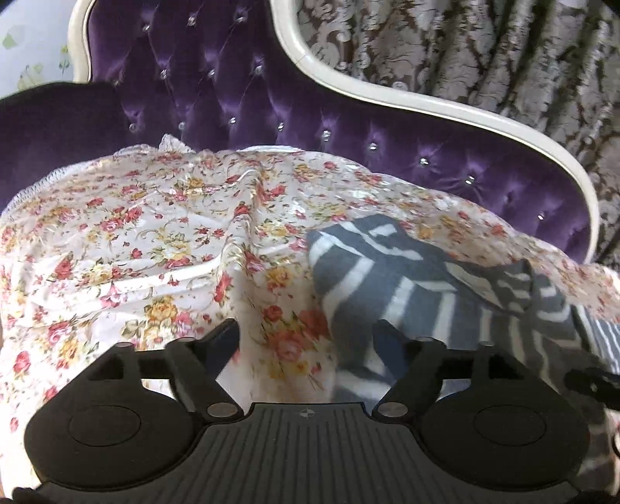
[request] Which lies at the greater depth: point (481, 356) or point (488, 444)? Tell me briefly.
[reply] Point (481, 356) is further away.
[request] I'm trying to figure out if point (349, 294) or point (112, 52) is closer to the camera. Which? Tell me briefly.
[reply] Point (349, 294), by the look of it.
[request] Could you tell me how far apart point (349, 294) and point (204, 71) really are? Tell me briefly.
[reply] Approximately 51.1cm.
